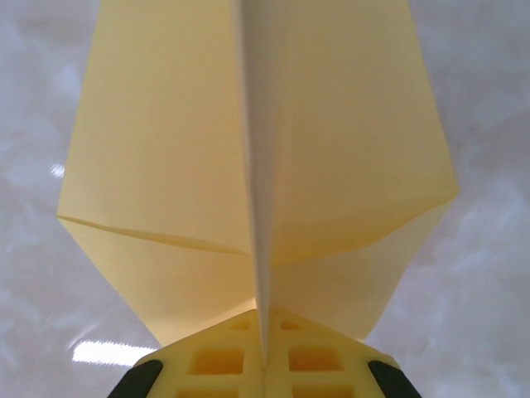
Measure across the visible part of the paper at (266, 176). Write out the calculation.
Physical size ~ 15.9 cm
Edges: (65, 176), (453, 176)
Size in the image = 453 - 65 = 388 px
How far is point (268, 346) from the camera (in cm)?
6.9
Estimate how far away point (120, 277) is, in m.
0.13
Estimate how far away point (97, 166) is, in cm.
12.8
